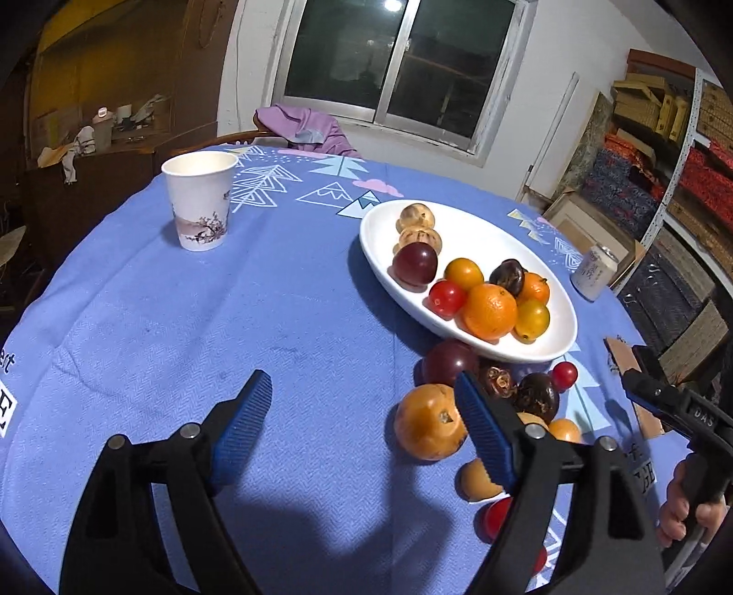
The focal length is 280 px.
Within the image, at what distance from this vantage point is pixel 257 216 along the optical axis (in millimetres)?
304

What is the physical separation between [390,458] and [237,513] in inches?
3.59

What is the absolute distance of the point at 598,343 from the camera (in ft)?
0.932

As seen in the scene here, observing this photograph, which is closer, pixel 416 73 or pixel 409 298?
pixel 409 298

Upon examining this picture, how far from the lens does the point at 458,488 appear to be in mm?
136

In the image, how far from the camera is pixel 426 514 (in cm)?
12.2

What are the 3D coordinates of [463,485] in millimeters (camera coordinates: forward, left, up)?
(131, -60, -108)

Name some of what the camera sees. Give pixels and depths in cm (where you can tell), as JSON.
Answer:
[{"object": "big orange-brown fruit", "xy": [429, 421], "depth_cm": 13.6}, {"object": "white oval plate", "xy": [545, 348]}, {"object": "paper cup", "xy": [200, 202], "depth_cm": 20.2}, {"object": "dark plum", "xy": [447, 362], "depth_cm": 17.1}]

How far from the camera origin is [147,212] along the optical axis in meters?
0.256

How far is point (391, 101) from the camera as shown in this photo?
1165 mm

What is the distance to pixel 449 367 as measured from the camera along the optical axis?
0.556 ft

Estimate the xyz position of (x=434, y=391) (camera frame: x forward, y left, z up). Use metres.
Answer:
(0.146, -0.040, -0.049)

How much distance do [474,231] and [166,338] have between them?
0.376m

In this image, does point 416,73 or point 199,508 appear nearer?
point 199,508

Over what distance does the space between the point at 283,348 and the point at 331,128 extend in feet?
3.303

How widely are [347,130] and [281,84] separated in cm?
44.8

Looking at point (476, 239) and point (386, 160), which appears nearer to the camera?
point (476, 239)

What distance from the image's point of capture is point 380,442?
5.98 inches
